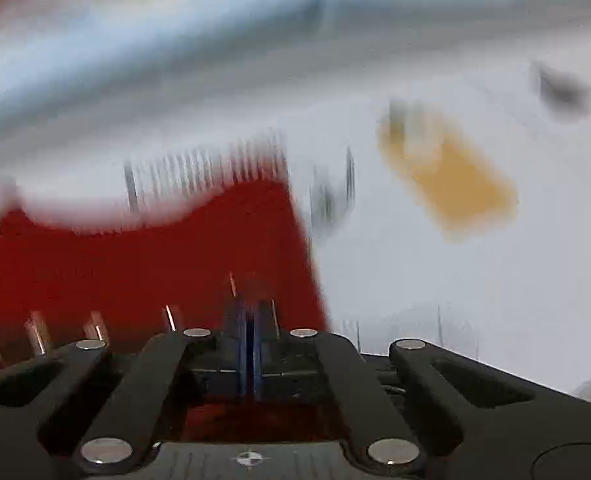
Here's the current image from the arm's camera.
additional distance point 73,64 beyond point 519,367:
23.2 centimetres
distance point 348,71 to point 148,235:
25.3 centimetres
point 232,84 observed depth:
41.6 centimetres
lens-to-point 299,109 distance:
38.1 centimetres
